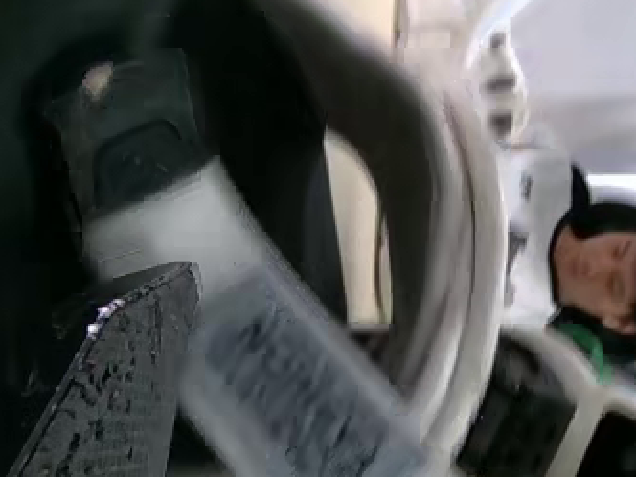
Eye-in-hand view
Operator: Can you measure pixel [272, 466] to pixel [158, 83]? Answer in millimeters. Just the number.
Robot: 60
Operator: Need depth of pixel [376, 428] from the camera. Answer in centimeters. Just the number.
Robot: 11.0
